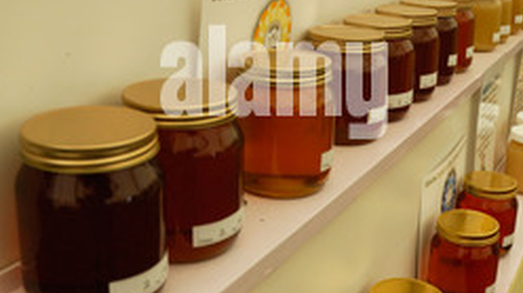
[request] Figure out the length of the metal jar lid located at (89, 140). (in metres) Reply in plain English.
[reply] About 0.072 meters, I think.
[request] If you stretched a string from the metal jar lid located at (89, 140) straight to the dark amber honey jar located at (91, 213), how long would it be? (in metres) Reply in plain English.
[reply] I get 0.040 meters.
